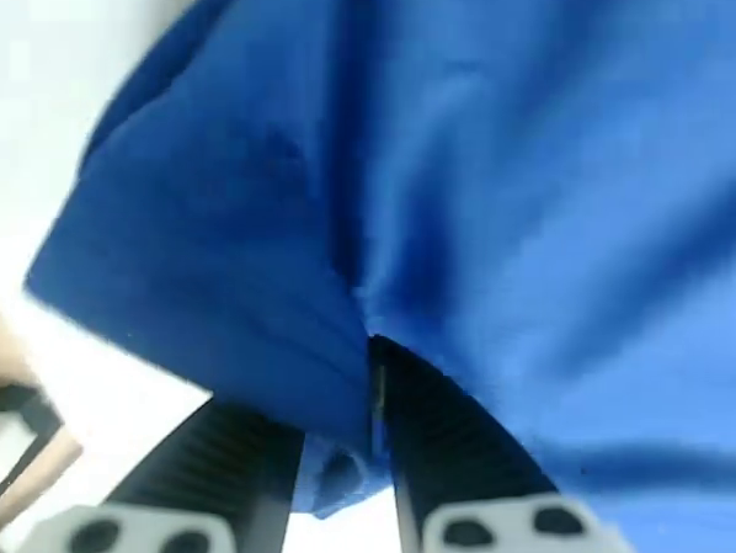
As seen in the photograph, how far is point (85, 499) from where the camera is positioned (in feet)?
0.55

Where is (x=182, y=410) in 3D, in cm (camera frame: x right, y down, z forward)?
(-4.9, 3.5, 14.7)

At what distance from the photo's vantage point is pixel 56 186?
0.380 feet

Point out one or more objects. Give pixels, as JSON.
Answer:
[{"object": "blue shirt", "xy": [523, 166]}]

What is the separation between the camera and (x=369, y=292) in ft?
0.41

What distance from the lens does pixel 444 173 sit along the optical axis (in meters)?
0.11

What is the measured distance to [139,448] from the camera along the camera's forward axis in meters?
0.16

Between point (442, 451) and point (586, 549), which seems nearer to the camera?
point (586, 549)

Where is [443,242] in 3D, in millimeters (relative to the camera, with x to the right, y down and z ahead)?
(16, -7, 119)

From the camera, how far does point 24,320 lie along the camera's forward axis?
13.4cm

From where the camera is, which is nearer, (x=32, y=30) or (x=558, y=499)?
(x=558, y=499)

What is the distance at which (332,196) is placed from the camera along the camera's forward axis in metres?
0.12

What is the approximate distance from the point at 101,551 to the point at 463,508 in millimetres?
47

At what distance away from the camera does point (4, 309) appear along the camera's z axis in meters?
0.13

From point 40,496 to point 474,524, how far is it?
0.488 feet

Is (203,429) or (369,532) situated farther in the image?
(369,532)

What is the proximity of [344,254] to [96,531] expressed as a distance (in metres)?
0.07
